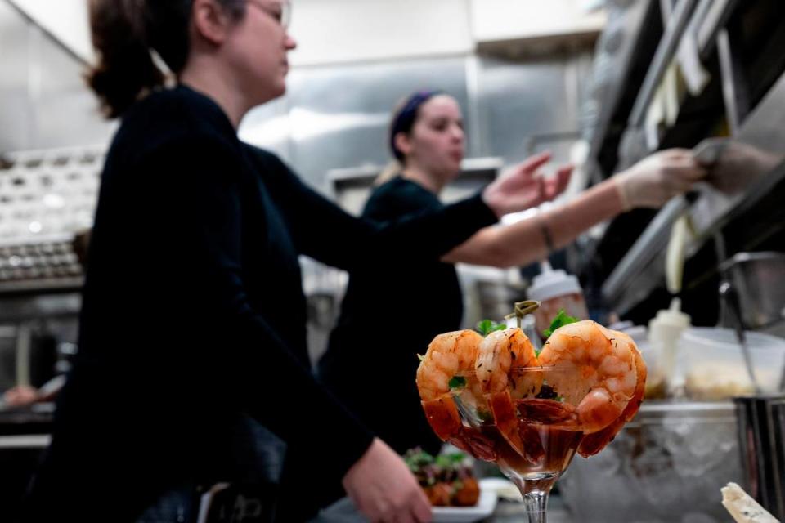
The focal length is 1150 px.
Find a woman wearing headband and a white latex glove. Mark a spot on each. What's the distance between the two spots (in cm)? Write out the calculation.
Woman wearing headband: pixel (437, 281), depth ≈ 261.5 cm
White latex glove: pixel (658, 179), depth ≈ 237.7 cm
Difference in the image plane ≈ 49.6 cm
Depth difference = 261.5 − 237.7 = 23.8 cm
Distance = √(difference in the image plane² + depth difference²) = √(49.6² + 23.8²) = 55.0 cm
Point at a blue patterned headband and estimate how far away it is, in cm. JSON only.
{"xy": [408, 117], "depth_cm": 304.9}
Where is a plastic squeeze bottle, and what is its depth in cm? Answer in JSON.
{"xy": [668, 334], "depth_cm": 203.5}
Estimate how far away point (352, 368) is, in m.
2.505
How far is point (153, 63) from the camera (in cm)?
219.4
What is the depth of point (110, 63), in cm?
216.5
